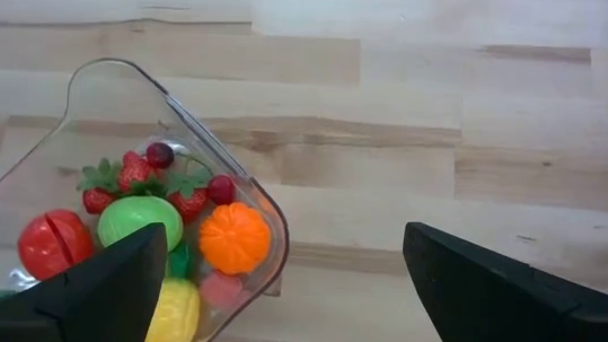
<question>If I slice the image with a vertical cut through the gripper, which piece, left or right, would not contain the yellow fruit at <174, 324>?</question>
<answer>right</answer>
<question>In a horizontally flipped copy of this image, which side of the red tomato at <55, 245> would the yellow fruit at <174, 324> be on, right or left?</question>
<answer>left</answer>
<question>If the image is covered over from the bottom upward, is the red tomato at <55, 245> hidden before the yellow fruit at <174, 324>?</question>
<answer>no</answer>
